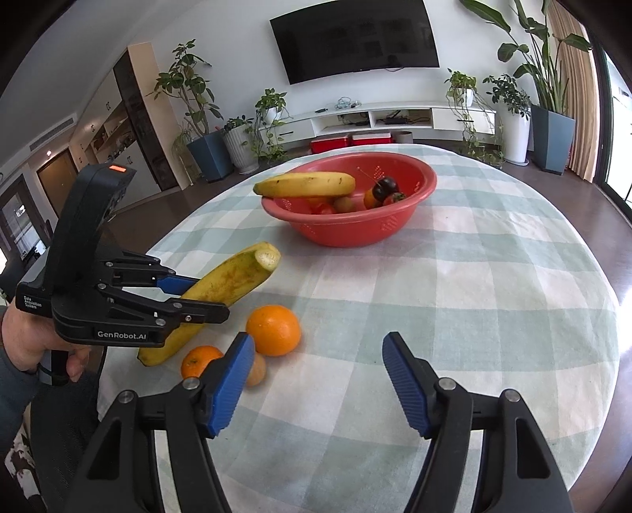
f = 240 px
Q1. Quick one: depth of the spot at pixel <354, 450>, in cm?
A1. 11.1

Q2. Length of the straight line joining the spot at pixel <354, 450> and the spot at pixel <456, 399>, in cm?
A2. 8.0

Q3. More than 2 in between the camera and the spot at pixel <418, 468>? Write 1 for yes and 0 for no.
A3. 1

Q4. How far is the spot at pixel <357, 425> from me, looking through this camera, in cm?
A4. 12.3

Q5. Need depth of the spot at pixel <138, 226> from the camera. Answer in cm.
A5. 216.0

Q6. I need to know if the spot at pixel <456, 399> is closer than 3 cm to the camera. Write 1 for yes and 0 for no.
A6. 0

